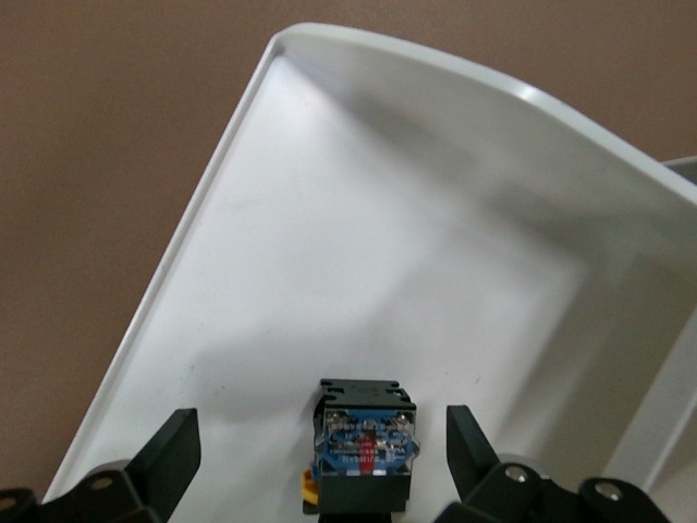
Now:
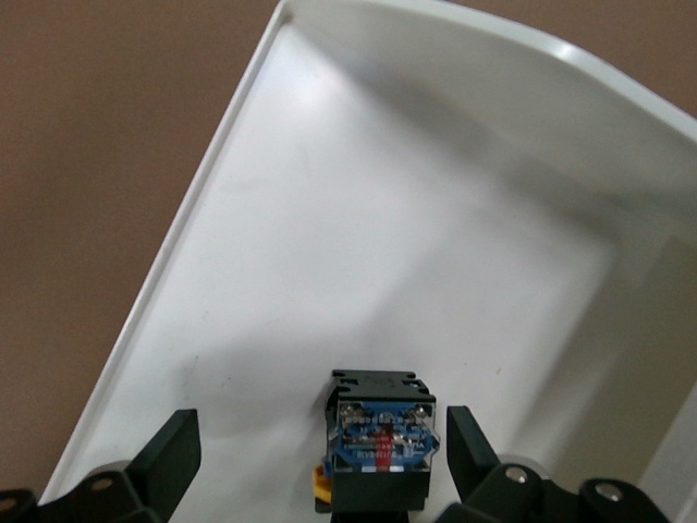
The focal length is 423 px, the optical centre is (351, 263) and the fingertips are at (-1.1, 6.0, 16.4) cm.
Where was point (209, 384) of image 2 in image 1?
[205, 390]
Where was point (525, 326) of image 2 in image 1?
[503, 337]
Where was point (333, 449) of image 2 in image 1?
[320, 454]
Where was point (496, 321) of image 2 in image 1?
[475, 333]
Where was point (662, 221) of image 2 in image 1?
[630, 241]
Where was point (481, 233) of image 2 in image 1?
[464, 250]
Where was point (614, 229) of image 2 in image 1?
[587, 248]
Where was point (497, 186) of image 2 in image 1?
[478, 207]
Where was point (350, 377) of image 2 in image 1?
[336, 386]
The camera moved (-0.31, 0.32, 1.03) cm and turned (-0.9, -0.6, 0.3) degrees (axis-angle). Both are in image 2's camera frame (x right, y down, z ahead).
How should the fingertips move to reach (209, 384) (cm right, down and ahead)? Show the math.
Same point in image 1: (205, 390)
Lens distortion: small
Without the rotation = (205, 390) rotated by (0.9, 0.6, -0.3) degrees = (211, 383)
Disparity in x = 211 - 209 = 2 px, too small to triangulate
Estimated depth ~ 15.3 cm
Right of the camera = (x - centre x) * depth / focal length = (209 - 351) * 15.3 / 423 = -5.1 cm
Down from the camera = (y - centre y) * depth / focal length = (384 - 263) * 15.3 / 423 = 4.4 cm
Offset = (right, down, depth) - fingertips = (-5.1, 4.4, 15.3) - (-1.1, 6.0, 16.4) = (-4.0, -1.6, -1.1) cm
Between the fingers? maybe
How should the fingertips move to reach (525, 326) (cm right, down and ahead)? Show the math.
Same point in image 1: (503, 337)
Lens distortion: small
Without the rotation = (503, 337) rotated by (0.9, 0.6, -0.3) degrees = (508, 330)
Disparity in x = 508 - 525 = -17 px
Pixels from centre = 508 - 351 = 157 px
Depth = (focal length * move right - pixels from centre * move ahead) / disparity = (423 * (-0.31) - 157 * 1.03) / (-17) = (-131.13 - 161.71) / (-17) = -292.84 / (-17) = 17.2 cm
Right of the camera = (x - centre x) * depth / focal length = (525 - 351) * 17.2 / 423 = 7.1 cm
Down from the camera = (y - centre y) * depth / focal length = (326 - 263) * 17.2 / 423 = 2.6 cm
Offset = (right, down, depth) - fingertips = (7.1, 2.6, 17.2) - (-1.1, 6.0, 16.4) = (8.2, -3.4, 0.8) cm
Between the fingers? no
